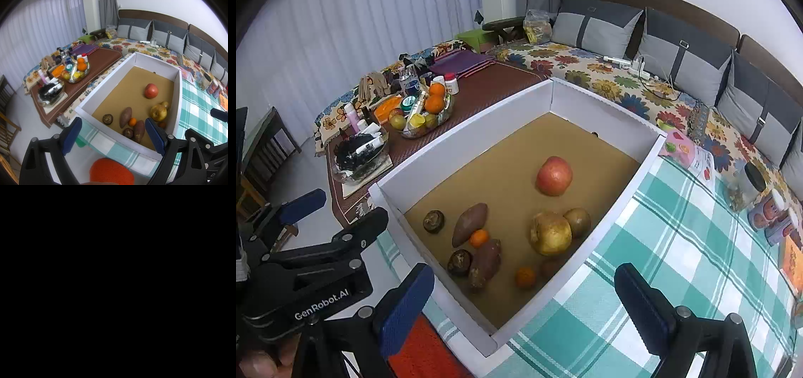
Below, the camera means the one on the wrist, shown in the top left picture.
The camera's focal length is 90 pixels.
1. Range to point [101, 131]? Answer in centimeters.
21.8 centimeters.
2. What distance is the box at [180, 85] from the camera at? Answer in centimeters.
31.4 centimeters.
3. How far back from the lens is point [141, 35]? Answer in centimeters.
111.2 centimeters.
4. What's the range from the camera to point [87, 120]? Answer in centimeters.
23.9 centimeters.
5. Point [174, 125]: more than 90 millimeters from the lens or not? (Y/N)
Y.
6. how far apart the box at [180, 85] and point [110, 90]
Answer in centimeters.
33.5 centimeters.
